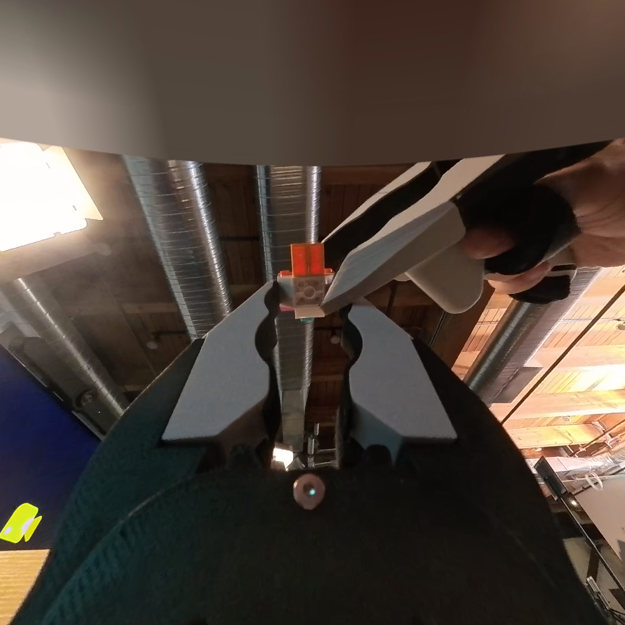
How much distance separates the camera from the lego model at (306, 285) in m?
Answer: 0.13 m, roughly.
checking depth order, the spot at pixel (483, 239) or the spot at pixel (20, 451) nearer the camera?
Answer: The spot at pixel (483, 239).
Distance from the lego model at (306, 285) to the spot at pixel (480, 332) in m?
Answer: Somewhere around 4.28 m.
